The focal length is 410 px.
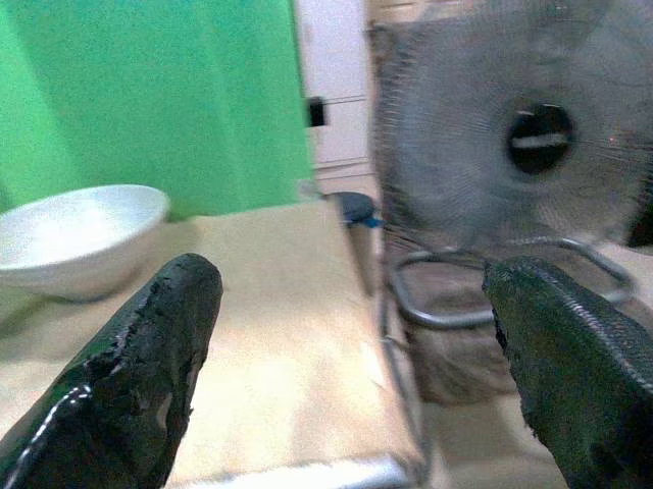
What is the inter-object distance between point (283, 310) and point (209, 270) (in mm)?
212

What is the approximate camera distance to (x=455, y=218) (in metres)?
0.729

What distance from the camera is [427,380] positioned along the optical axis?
700mm

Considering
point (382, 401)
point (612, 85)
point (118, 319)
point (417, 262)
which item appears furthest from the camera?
point (417, 262)

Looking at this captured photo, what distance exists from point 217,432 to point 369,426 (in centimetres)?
8.0

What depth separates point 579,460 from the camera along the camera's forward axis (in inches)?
2.74

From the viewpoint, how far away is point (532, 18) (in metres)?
0.525

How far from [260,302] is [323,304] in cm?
5.0

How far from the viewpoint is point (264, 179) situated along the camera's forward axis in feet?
1.465

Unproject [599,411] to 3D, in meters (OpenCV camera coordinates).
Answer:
(0.042, 0.026, 0.064)

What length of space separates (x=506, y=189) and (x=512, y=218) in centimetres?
8.3

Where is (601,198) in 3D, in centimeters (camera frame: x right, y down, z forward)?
(41.8, -6.4, 62.9)

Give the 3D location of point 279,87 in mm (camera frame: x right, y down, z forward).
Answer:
(-46, -149, 402)

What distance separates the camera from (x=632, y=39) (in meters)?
0.522

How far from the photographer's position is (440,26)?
55.0 cm

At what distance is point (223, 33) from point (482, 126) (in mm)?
374

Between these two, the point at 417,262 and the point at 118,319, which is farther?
the point at 417,262

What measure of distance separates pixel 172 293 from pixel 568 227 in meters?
0.775

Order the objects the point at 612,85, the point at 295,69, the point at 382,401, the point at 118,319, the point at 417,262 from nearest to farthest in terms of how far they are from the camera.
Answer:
the point at 118,319
the point at 382,401
the point at 295,69
the point at 612,85
the point at 417,262

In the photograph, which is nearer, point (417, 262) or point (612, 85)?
point (612, 85)

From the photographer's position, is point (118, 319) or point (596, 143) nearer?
point (118, 319)

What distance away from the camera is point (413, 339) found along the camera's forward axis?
69.7cm

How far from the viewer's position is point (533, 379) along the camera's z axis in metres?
0.082
